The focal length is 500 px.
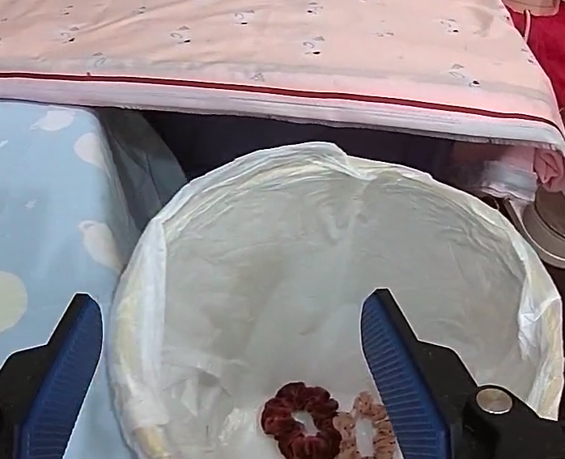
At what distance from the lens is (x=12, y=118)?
16.14 inches

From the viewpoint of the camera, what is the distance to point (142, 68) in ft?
1.307

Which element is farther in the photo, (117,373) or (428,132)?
(428,132)

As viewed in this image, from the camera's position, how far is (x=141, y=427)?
212 mm

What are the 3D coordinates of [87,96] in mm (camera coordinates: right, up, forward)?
(-173, 116, 411)

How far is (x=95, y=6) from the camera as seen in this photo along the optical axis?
0.509 m

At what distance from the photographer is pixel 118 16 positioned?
0.482m

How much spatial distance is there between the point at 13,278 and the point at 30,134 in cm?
16.1

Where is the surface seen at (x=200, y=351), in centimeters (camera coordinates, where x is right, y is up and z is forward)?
(-5.9, -9.1, 35.9)

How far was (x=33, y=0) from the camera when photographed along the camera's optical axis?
21.04 inches

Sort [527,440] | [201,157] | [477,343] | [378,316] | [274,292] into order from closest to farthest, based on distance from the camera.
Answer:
1. [527,440]
2. [378,316]
3. [477,343]
4. [274,292]
5. [201,157]

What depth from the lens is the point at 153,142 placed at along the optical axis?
581 millimetres

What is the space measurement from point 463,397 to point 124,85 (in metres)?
0.388

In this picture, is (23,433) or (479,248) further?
(479,248)

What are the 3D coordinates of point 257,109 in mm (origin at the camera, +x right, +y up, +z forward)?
(-19, 95, 391)

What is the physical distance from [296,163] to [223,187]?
54 millimetres

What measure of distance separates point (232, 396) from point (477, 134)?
30.6 centimetres

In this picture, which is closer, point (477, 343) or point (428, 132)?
point (477, 343)

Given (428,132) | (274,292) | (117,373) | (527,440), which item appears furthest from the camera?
(274,292)

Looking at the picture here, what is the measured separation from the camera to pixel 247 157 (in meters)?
0.323

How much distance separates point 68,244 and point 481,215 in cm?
26.7

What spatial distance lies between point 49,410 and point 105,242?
0.252 metres

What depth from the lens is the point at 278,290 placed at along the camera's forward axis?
0.406 metres
